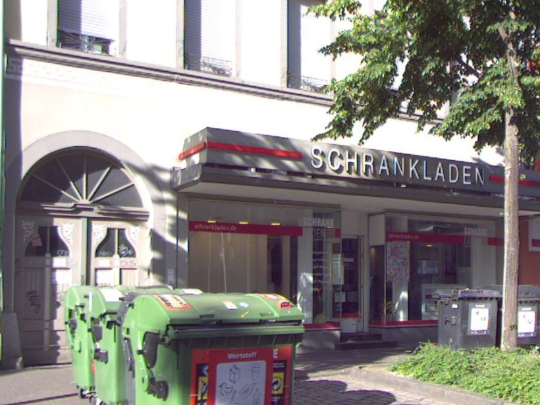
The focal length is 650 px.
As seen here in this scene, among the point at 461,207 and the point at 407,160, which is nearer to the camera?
the point at 407,160

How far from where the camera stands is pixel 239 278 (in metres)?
15.7

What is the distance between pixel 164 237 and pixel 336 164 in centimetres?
363

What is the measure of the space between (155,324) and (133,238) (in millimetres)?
7826

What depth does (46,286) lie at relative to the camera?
11736 mm

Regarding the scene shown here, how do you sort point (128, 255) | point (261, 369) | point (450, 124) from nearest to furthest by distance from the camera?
point (261, 369), point (450, 124), point (128, 255)

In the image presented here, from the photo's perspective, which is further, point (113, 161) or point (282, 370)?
point (113, 161)

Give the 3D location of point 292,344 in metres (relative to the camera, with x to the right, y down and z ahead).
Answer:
(0.19, 1.15, 5.43)

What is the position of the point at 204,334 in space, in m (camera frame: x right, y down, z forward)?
(-0.51, 0.99, 4.99)

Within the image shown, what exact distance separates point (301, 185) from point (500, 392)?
5.67 meters

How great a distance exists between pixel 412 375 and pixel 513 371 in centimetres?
173

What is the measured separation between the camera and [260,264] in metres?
15.9

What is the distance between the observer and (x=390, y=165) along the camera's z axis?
1351cm

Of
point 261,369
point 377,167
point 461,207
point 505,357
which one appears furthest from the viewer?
point 461,207

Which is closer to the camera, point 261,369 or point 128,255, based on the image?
point 261,369

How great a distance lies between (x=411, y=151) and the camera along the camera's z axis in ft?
45.5

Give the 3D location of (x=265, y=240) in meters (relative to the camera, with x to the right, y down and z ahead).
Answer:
(-0.10, 0.93, 16.69)

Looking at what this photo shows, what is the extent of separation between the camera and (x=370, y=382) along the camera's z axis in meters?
9.56

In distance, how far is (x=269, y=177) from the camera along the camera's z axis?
471 inches

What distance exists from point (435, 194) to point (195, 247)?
5689 millimetres

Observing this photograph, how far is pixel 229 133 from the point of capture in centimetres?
1183

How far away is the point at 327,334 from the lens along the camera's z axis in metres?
14.0

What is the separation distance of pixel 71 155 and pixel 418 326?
8821 mm
